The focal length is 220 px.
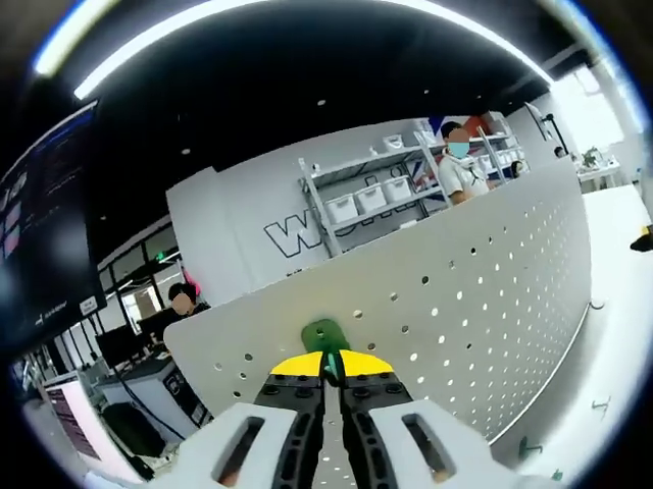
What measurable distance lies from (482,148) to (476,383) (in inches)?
166.53

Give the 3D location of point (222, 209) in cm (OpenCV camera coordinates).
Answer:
(-129.4, -51.2, 240.0)

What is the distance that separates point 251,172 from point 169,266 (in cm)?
204.6

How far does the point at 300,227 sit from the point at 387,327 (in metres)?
2.554

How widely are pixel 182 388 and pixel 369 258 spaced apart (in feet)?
6.755

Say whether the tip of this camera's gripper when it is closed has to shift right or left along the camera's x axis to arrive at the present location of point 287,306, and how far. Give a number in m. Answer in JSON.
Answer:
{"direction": "left", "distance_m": 0.022}

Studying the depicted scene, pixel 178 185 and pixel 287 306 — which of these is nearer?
pixel 287 306

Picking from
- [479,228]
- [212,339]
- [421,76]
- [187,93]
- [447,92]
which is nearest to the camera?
[212,339]

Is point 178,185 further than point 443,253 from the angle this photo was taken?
Yes

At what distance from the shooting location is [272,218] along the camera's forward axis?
2.582 metres

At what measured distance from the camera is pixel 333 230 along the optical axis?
201.8 centimetres

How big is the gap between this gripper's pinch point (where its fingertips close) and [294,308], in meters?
0.024

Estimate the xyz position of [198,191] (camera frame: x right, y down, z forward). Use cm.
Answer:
(-164.4, -76.0, 230.8)

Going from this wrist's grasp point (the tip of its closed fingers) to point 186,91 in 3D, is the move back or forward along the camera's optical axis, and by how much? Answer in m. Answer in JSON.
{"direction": "forward", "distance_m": 1.009}

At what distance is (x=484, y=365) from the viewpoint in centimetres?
14.4

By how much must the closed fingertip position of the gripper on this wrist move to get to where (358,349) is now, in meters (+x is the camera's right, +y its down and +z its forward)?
(0.022, 0.014, 0.005)

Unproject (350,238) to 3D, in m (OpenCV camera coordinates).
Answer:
(0.273, -0.149, 2.655)

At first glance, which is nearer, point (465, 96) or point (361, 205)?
point (361, 205)

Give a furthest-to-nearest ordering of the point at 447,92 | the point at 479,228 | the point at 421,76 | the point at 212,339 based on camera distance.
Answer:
the point at 447,92 → the point at 421,76 → the point at 479,228 → the point at 212,339

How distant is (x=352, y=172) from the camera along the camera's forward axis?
2432 mm

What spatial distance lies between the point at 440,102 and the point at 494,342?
12.557 feet

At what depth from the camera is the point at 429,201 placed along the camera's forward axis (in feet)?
9.322

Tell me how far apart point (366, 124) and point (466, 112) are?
2351 mm

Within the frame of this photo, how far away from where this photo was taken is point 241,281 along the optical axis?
235.7cm

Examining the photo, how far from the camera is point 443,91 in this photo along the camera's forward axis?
7.322 ft

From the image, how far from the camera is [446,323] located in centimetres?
13.7

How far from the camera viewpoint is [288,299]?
0.408 ft
